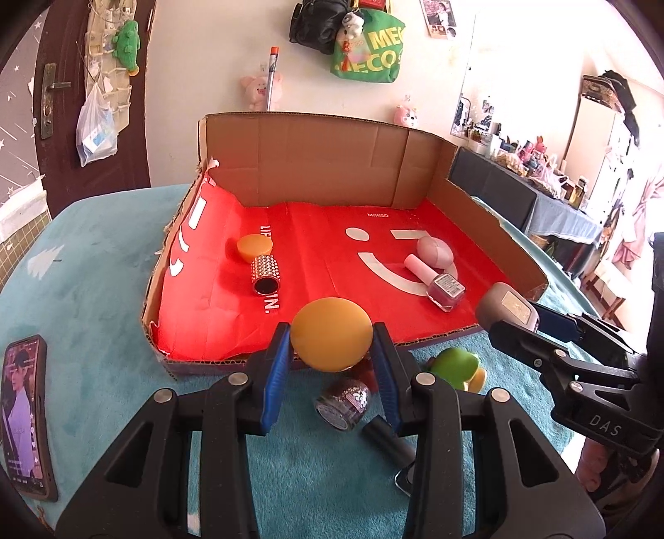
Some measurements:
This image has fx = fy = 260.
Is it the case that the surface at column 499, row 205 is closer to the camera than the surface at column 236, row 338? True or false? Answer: false
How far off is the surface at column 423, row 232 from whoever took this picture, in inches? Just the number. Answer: 14.6
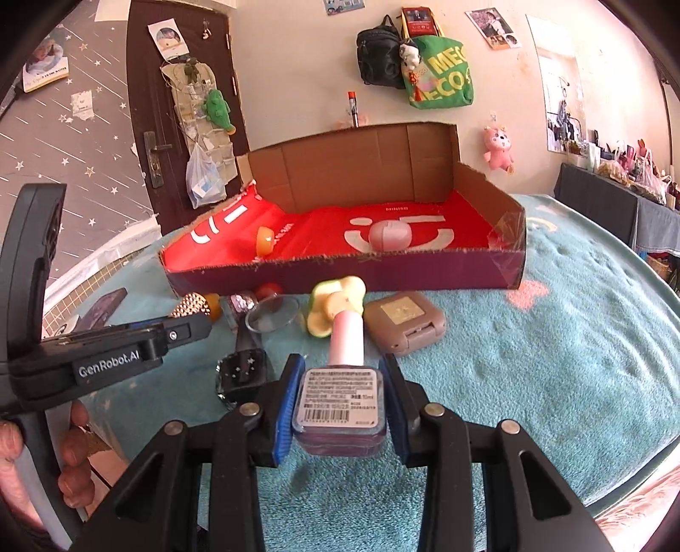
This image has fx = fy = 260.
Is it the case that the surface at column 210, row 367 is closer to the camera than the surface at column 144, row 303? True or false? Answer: true
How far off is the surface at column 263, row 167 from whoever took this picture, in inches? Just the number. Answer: 16.2
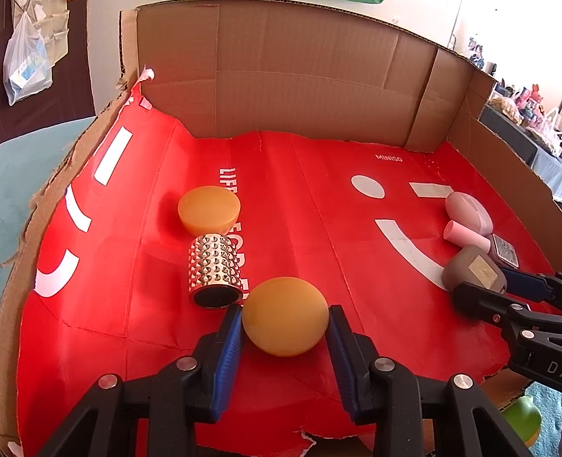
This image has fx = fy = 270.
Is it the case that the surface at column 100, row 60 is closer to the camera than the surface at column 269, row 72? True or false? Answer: false
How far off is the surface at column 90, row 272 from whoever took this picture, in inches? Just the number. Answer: 4.0
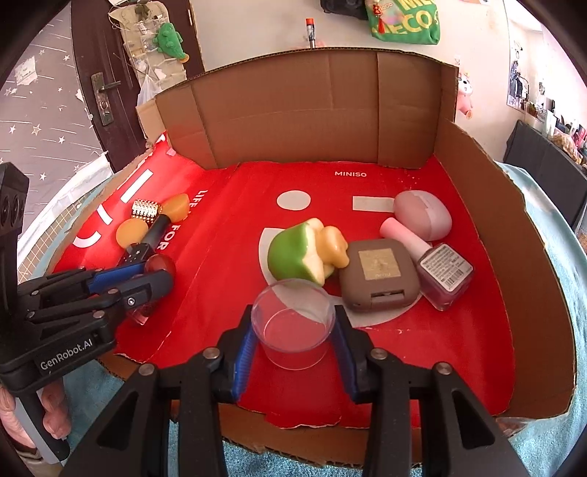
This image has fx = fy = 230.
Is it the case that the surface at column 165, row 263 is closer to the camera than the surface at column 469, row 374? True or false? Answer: false
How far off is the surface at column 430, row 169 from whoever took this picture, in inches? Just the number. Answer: 8.0
